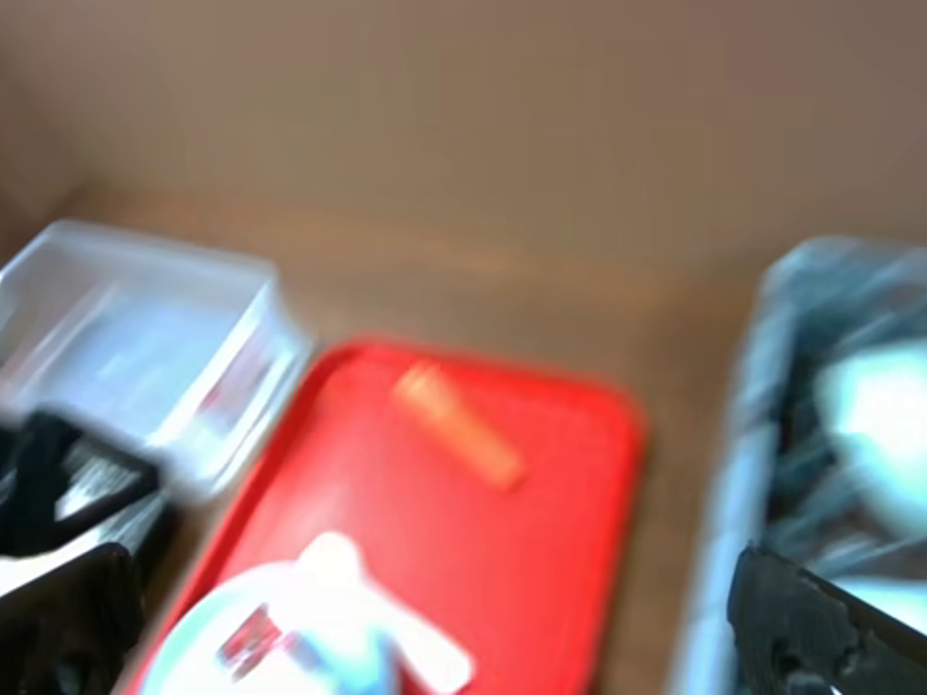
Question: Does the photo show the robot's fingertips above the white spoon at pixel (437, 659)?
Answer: Yes.

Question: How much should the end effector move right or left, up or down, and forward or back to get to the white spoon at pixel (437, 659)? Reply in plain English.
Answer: 0.1 centimeters right, 29.6 centimeters down and 22.4 centimeters forward in the gripper frame.

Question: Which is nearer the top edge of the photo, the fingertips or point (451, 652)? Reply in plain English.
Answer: The fingertips are closer to the top edge than point (451, 652).

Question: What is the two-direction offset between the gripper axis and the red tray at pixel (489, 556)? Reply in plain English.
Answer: The in-plane displacement from the gripper axis to the red tray at pixel (489, 556) amounts to 3.9 centimeters right and 26.3 centimeters down.

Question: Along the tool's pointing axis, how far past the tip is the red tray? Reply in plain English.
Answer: Close to 28.5 centimeters.

